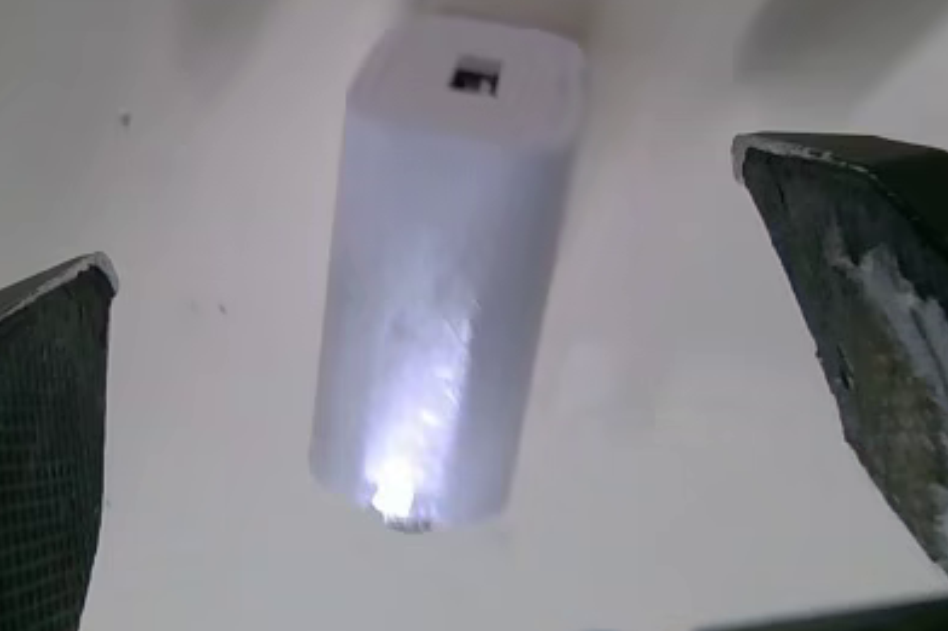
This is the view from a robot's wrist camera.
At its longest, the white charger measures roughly 5.7 cm.
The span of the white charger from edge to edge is 2.2 cm.
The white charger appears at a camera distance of 9.2 cm.
